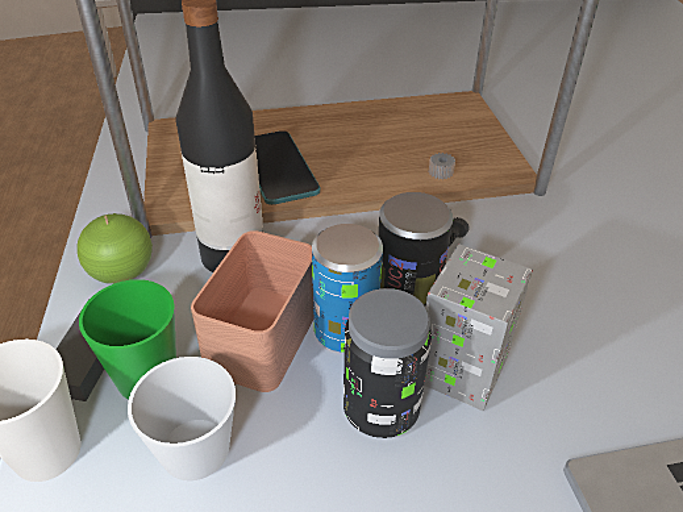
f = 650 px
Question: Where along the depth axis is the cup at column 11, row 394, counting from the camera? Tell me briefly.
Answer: About 554 mm from the camera.

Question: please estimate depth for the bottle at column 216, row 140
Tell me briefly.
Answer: Estimated at 615 mm.

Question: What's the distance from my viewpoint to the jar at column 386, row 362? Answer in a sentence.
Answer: It's roughly 514 mm from the lens.

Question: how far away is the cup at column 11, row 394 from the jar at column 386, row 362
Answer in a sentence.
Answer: My estimate is 322 mm.

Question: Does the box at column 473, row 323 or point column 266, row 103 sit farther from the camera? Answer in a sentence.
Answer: That's point column 266, row 103.

